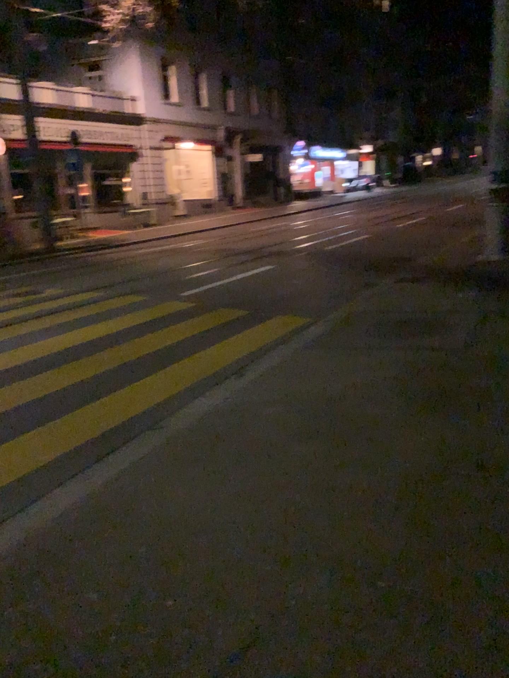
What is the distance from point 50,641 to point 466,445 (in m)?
2.51

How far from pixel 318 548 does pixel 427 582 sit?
1.66ft

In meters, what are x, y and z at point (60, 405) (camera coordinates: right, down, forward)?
(-1.64, 0.63, 4.81)

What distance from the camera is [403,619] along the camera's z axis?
2096 millimetres

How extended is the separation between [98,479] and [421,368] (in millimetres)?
2866

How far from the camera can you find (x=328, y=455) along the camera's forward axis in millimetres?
3506

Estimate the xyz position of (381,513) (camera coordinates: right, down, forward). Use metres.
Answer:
(0.64, 0.91, 2.81)

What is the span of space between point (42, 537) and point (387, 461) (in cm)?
196

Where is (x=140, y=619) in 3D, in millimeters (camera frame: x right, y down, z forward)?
(-446, 1140, 2229)

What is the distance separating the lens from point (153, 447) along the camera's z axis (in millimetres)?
3941

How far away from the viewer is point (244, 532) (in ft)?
9.12

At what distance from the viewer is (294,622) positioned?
212 cm

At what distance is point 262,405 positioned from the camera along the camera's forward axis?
178 inches

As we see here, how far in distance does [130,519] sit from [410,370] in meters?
2.83

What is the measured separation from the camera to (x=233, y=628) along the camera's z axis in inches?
83.7

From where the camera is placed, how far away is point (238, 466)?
138 inches

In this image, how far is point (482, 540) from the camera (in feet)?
8.28
